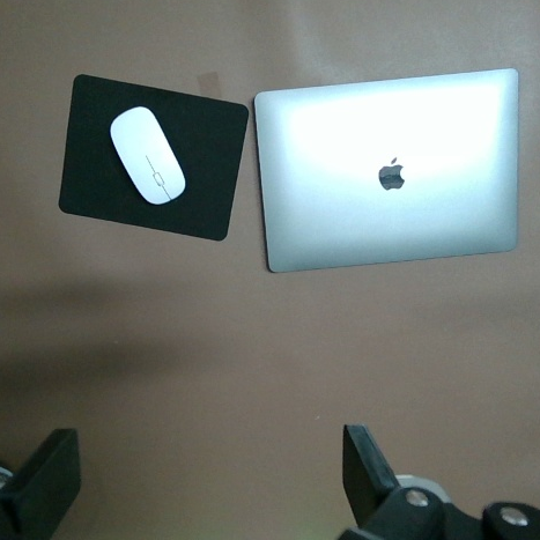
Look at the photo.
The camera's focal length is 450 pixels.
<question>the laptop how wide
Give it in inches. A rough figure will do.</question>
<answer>8</answer>
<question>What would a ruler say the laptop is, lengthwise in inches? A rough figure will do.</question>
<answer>12</answer>
